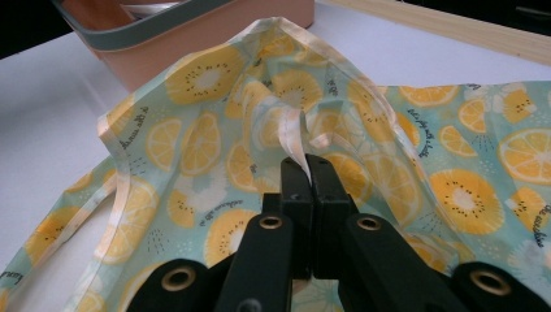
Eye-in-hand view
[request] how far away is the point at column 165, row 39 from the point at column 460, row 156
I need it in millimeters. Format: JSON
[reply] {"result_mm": 264}
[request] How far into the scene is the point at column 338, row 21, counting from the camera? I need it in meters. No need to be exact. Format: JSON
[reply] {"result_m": 0.37}
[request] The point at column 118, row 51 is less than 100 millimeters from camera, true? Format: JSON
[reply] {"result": false}
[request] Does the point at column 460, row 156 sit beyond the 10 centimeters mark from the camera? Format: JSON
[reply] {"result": true}
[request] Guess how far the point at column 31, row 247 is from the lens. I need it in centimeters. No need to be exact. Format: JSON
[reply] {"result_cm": 20}
